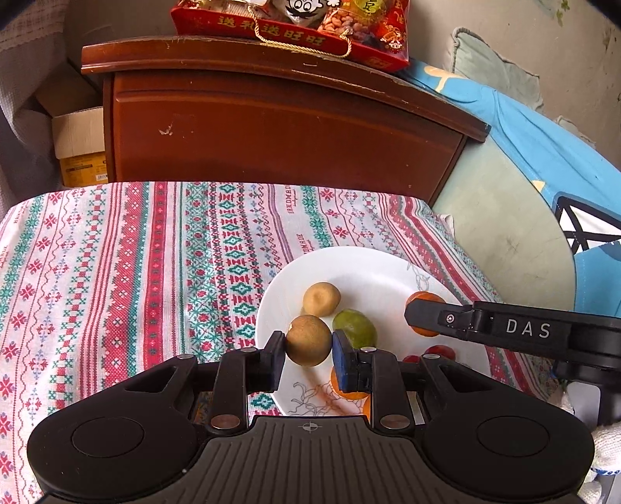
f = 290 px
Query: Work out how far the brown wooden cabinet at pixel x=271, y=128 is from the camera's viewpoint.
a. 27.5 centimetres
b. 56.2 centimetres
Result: a
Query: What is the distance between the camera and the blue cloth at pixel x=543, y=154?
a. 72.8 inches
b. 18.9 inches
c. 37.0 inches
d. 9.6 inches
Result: d
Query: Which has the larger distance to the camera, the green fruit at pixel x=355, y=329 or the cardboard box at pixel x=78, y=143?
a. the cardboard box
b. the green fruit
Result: a
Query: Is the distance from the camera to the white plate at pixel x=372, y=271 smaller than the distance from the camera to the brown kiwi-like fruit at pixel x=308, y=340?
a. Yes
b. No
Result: b
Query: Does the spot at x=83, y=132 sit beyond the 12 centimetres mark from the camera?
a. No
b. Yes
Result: b
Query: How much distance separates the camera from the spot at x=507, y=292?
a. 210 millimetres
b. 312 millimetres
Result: b
